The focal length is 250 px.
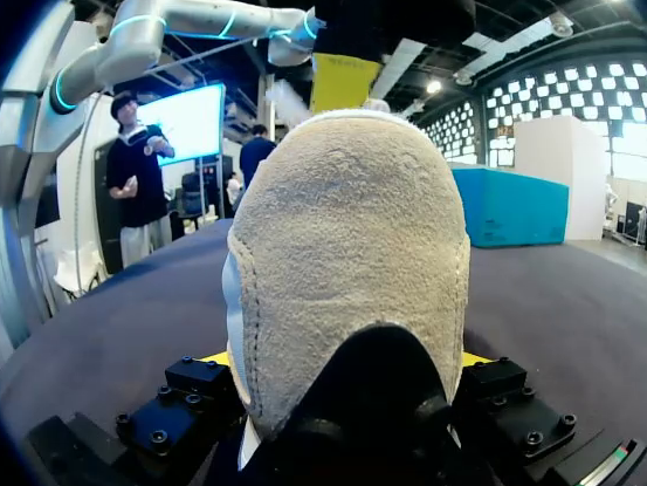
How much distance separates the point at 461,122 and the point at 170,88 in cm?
764.4

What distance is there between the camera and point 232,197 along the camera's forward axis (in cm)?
466.8

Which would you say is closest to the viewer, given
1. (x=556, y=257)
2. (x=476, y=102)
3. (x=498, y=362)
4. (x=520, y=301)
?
(x=498, y=362)

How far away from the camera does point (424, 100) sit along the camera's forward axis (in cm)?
590.6

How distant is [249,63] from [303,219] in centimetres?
628.6

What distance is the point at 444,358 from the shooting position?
5.7 cm

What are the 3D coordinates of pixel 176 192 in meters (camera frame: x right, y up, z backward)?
(-2.476, 0.862, -3.536)

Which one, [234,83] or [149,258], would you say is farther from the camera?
[234,83]

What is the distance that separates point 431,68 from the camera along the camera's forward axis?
4.746 meters

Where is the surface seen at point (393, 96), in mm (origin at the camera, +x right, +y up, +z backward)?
(1997, 4470, -6297)

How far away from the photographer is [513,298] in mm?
191

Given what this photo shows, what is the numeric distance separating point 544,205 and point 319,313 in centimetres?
54.1

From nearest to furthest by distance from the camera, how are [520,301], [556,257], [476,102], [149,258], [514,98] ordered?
[520,301]
[556,257]
[149,258]
[514,98]
[476,102]

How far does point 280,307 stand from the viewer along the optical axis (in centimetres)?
5.7

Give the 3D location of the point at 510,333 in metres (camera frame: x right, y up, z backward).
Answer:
(0.144, -0.069, -0.140)

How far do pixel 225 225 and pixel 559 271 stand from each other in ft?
2.710

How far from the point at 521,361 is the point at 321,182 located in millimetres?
167

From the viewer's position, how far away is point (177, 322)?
18.7 cm

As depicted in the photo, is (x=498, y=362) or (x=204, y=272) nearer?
(x=498, y=362)

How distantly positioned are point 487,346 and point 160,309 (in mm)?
295

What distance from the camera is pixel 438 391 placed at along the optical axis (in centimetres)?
5.1

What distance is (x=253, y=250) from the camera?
2.47 inches

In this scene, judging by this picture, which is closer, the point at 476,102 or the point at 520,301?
the point at 520,301
